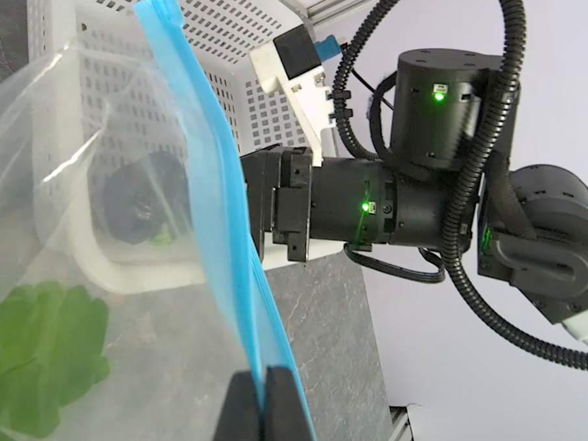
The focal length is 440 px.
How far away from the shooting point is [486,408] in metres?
0.801

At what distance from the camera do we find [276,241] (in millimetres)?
289

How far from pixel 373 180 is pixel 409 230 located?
0.038 m

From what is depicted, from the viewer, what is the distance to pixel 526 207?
28.0cm

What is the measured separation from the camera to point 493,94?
0.820 ft

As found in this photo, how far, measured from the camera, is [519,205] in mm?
279

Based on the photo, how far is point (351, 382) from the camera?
69.9 centimetres

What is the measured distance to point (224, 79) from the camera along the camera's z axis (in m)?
0.526

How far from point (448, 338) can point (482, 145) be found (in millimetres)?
616

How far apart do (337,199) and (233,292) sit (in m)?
0.208

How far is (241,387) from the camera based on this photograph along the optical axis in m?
0.090

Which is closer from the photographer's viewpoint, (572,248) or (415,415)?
(572,248)

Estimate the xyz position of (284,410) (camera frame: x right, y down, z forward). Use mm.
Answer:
(-2, 30, 82)

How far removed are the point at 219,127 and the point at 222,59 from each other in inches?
16.99

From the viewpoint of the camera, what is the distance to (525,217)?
0.275 meters

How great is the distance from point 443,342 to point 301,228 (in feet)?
2.037

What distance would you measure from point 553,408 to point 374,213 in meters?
0.629

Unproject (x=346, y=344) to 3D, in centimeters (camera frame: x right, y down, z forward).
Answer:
(7.5, 16.7, 70.6)

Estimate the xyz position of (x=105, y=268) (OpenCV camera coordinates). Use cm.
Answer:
(-10.1, 2.3, 23.2)
